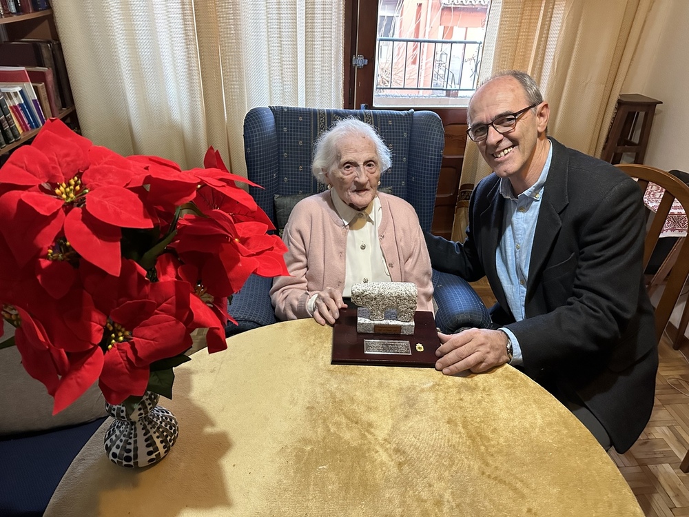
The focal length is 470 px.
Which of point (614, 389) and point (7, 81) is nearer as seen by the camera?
point (614, 389)

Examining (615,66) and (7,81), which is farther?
(615,66)

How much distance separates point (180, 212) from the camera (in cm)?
72

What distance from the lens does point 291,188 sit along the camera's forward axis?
2.08 m

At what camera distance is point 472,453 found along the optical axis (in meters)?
0.97

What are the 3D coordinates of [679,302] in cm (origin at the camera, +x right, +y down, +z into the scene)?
(179, 24, 253)

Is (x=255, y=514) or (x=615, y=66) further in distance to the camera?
(x=615, y=66)

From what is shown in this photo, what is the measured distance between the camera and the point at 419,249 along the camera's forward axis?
177 centimetres

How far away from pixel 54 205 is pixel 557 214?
1.23 meters

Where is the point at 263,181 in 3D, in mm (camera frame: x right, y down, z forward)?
(-341, -323, 1988)

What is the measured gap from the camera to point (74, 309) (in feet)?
1.99

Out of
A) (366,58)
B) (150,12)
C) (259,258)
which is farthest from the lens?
(366,58)

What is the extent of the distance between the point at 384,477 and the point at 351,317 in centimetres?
54

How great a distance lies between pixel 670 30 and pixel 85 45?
3.08 metres

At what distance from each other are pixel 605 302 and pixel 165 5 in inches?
88.5

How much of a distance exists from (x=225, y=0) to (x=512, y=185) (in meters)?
1.67

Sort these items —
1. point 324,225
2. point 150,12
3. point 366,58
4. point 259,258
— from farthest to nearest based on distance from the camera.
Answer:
point 366,58
point 150,12
point 324,225
point 259,258

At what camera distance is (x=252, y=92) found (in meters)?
2.46

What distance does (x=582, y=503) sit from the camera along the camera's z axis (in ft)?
2.88

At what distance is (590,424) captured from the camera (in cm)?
133

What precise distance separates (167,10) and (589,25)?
85.5 inches

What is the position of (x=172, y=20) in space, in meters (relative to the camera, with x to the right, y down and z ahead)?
(-0.82, -1.14, 2.26)

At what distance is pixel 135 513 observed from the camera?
0.84 meters
